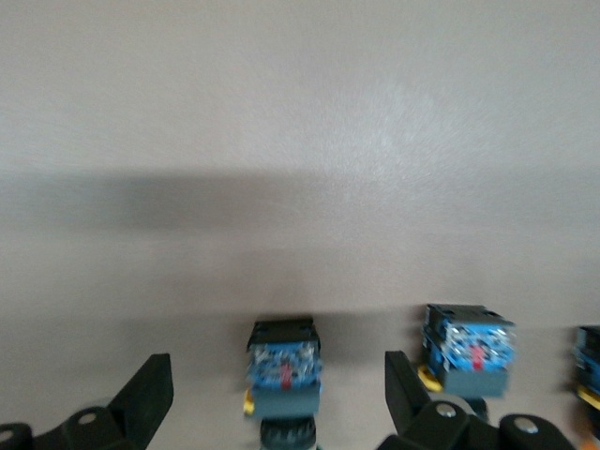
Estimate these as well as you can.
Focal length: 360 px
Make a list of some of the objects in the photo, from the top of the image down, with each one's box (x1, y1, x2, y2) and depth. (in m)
1. blue toy truck: [419, 304, 515, 398]; 0.171 m
2. blue toy truck: [244, 318, 322, 450]; 0.167 m

